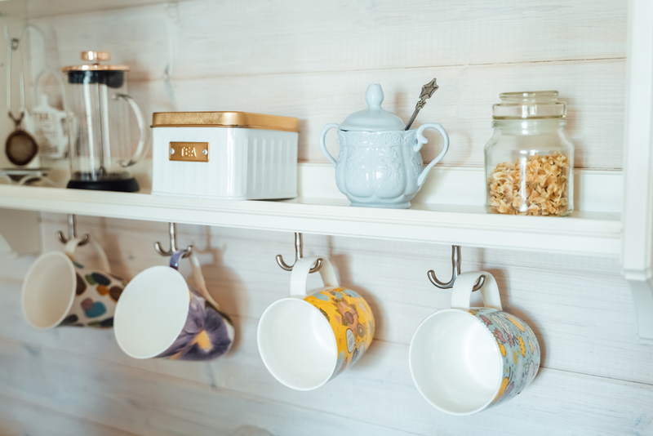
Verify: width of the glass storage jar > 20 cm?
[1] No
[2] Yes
[1]
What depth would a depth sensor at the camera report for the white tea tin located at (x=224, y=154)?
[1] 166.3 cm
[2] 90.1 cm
[2]
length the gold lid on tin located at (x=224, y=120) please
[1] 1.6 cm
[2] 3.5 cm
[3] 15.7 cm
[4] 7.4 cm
[3]
